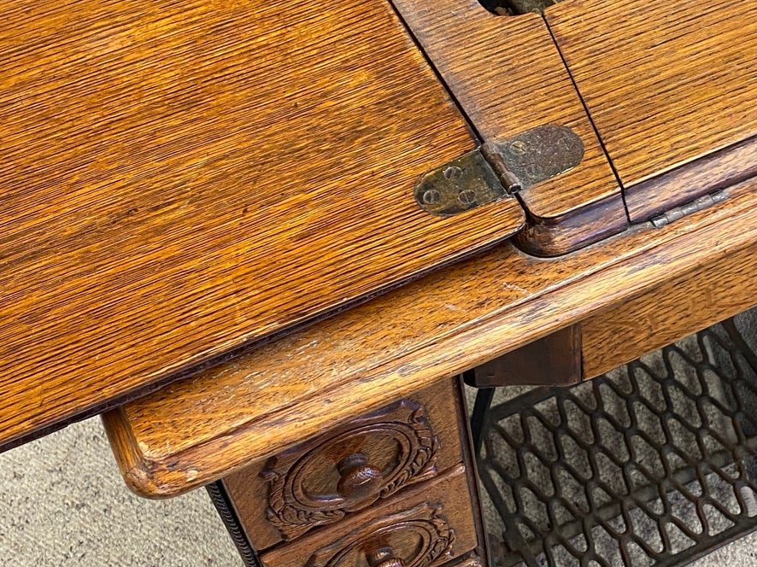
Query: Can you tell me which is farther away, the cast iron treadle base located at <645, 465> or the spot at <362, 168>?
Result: The cast iron treadle base located at <645, 465>.
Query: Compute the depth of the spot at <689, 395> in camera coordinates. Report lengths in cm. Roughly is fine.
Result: 169 centimeters.
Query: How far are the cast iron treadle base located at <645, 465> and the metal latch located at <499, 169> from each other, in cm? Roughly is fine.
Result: 64 centimeters.
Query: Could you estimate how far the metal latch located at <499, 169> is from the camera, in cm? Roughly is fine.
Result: 108 centimeters.
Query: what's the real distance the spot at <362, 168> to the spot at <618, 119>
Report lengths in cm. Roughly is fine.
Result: 15 centimeters.
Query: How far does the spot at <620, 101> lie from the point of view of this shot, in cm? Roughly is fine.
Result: 110 centimeters.
